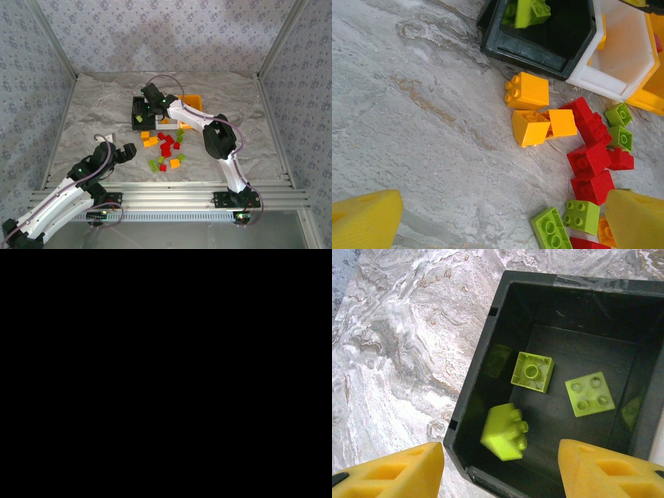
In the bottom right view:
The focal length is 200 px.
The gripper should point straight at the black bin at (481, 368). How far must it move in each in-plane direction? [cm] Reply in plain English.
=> 1.3 centimeters to the left and 1.1 centimeters up, roughly.
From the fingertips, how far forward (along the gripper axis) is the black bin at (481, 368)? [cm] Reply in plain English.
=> About 6.9 centimeters along the axis.
